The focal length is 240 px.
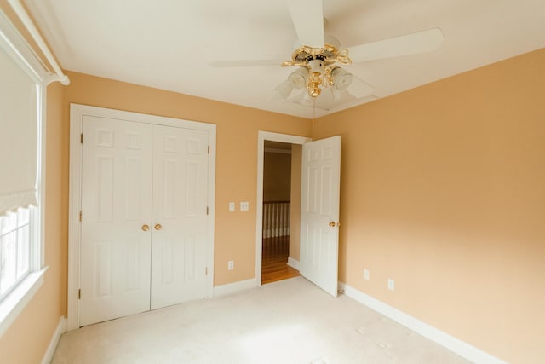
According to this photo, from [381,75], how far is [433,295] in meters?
2.12

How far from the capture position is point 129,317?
8.00ft

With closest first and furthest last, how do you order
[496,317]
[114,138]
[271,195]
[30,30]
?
1. [30,30]
2. [496,317]
3. [114,138]
4. [271,195]

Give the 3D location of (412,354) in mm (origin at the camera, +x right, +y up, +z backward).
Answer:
(1189, -1460, -2008)

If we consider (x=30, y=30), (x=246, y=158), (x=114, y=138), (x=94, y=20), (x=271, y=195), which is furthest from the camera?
(x=271, y=195)

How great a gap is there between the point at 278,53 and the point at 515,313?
105 inches

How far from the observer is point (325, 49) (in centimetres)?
134

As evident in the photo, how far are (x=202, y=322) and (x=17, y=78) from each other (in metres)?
2.36

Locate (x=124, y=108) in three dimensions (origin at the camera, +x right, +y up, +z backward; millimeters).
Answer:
(-1517, 752, -2430)

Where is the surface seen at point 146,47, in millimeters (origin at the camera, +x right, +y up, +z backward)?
(-962, 1024, -1801)

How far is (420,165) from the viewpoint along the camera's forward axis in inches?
93.0

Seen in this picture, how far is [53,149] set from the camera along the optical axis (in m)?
1.90

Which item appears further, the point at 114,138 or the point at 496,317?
the point at 114,138

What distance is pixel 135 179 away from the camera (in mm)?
2482

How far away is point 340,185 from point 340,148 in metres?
0.50

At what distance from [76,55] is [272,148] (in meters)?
4.99

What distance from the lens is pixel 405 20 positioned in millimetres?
1460

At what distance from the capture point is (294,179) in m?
4.12

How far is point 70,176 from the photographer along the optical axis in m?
2.19

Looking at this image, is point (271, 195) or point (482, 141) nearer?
point (482, 141)

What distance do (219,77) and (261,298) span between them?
101 inches

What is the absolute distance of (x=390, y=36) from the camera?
5.34 feet
